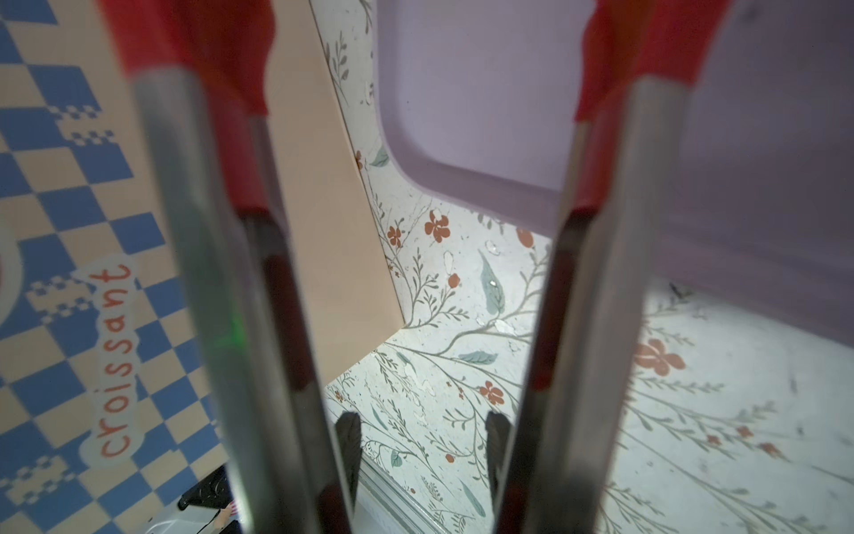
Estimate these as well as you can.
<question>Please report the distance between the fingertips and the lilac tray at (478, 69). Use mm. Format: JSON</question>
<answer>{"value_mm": 122}</answer>
